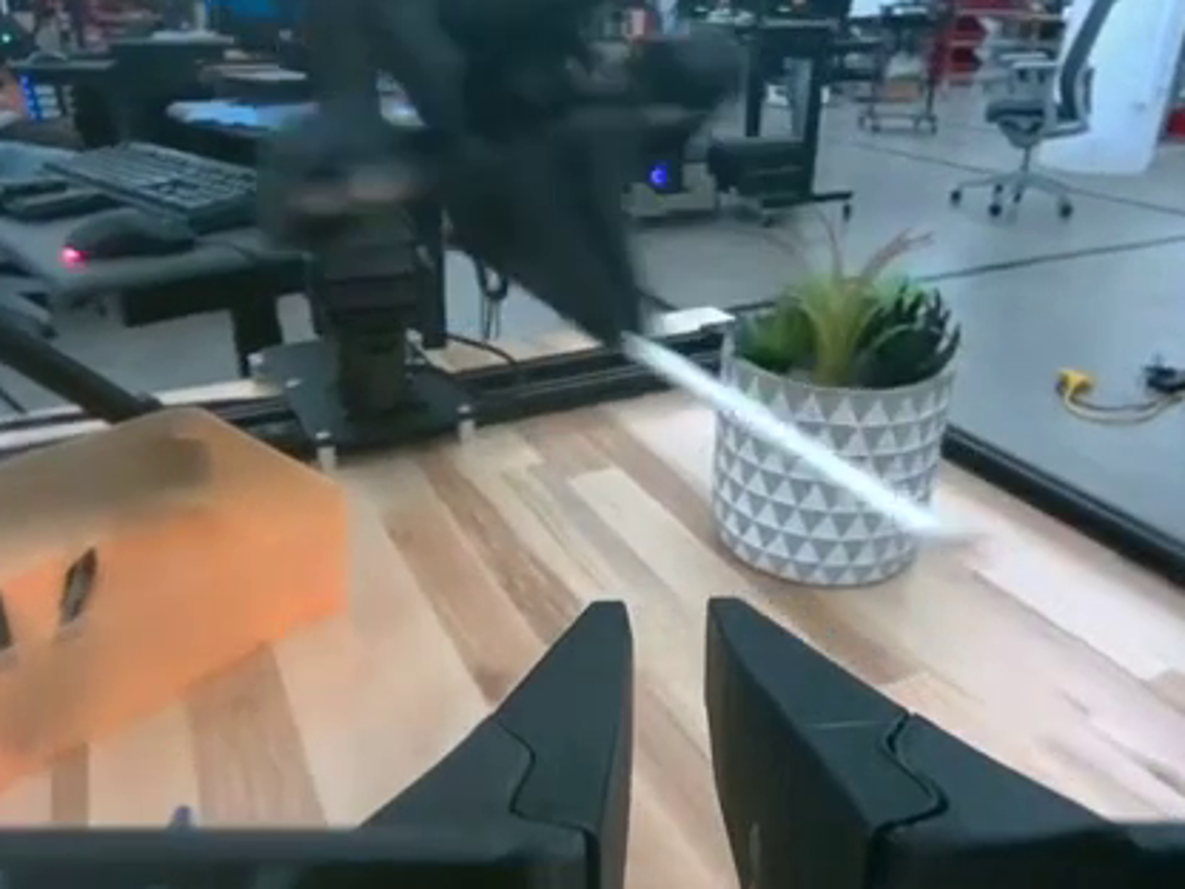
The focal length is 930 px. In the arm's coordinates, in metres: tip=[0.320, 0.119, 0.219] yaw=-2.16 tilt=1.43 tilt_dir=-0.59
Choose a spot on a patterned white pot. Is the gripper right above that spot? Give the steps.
Patterned white pot: at (799, 528)
Where the gripper would land: below the picture
Error right in the picture: about 0.118 m
Error up in the picture: about 0.356 m
Picture right, in the arm's axes = (cos(yaw), sin(yaw)) = (cos(-2.16), sin(-2.16)) = (-0.556, -0.831)
Picture up, in the arm's axes = (-sin(yaw), cos(yaw)) = (0.831, -0.556)
Move = error right * picture right + error up * picture up = 0.118 * (-0.556, -0.831) + 0.356 * (0.831, -0.556) = (0.230, -0.296) m
New position = tip + move = (0.320, 0.119) + (0.230, -0.296) = (0.550, -0.177) m
Length of the move = sqrt(0.230^2 + (-0.296)^2) = 0.375 m
Lined up (within 0.02 m)? 0.375 >= 0.02, so no
